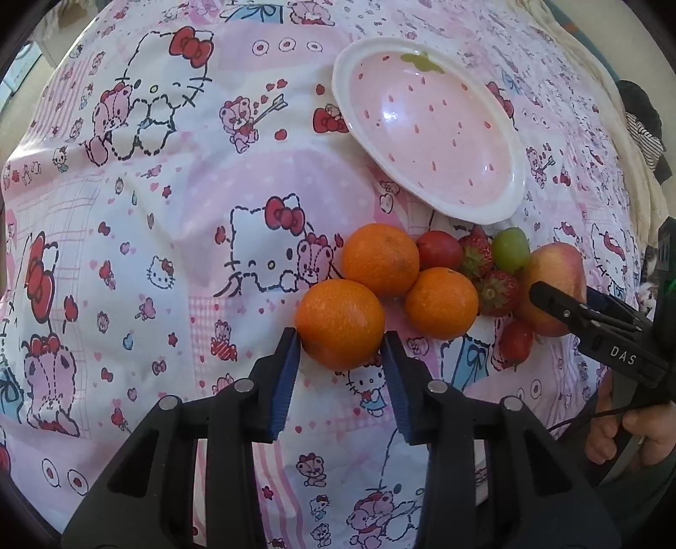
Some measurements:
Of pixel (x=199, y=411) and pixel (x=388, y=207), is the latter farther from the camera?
yes
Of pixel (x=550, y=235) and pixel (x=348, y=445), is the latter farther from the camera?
no
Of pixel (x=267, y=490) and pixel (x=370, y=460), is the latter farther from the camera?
yes
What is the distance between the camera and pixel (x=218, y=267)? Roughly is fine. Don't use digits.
one hundred twenty-two millimetres
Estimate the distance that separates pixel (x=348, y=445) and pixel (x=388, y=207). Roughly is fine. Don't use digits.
one hundred forty-four millimetres
